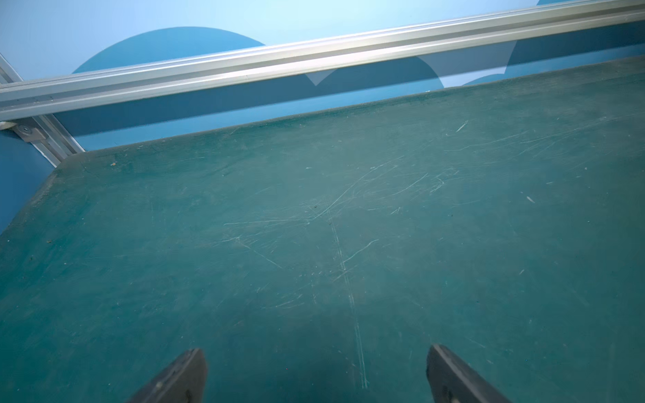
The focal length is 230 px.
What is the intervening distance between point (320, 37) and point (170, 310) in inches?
15.62

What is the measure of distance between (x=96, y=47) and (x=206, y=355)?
41.8 centimetres

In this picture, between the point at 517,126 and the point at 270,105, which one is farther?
the point at 270,105

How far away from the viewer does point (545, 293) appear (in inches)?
7.32

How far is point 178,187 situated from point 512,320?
368mm

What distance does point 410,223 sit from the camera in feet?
0.775

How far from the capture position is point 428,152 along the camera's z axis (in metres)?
0.305

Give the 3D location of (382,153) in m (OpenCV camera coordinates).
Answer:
(0.079, -0.059, 0.310)

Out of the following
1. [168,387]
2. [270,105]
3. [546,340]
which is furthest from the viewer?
[270,105]

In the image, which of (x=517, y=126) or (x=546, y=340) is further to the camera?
(x=517, y=126)

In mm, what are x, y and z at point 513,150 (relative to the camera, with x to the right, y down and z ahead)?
(240, -60, 296)

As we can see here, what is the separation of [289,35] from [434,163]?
0.283 m

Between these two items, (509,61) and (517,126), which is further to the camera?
(509,61)

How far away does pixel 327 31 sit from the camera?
36.8 centimetres

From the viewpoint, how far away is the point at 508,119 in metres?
0.337

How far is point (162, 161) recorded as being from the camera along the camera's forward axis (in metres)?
0.332

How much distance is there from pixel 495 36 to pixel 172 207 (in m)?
0.525

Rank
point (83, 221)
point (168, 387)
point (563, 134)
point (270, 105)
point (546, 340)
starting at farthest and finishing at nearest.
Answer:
point (270, 105), point (563, 134), point (83, 221), point (546, 340), point (168, 387)

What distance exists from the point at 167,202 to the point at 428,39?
0.429 meters

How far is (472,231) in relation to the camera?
0.226m

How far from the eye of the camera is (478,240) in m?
0.219

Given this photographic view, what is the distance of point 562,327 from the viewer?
0.170 m

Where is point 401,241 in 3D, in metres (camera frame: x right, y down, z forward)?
(0.076, 0.037, 0.224)
